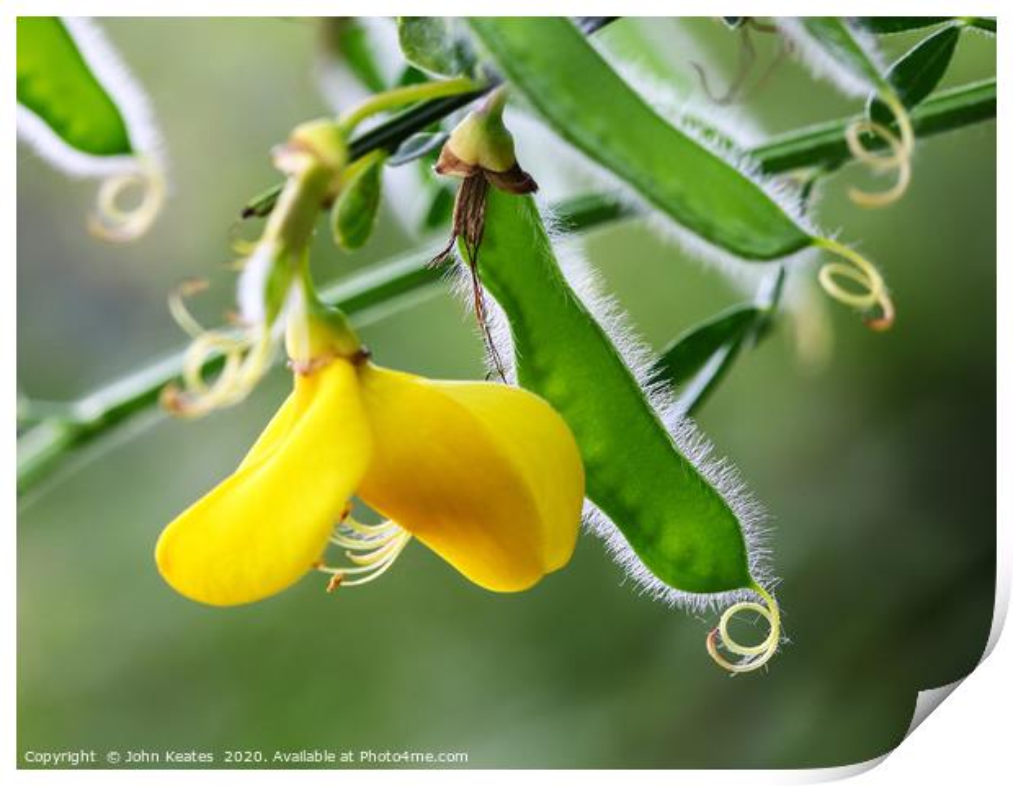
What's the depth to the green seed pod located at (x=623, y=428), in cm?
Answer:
16.1 centimeters
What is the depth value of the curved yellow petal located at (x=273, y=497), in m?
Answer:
0.144 meters
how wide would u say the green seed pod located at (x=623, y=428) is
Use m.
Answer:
0.008 meters
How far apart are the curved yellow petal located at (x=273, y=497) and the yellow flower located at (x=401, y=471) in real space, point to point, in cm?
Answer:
1.1 centimeters
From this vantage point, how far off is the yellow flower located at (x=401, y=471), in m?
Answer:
0.151 meters
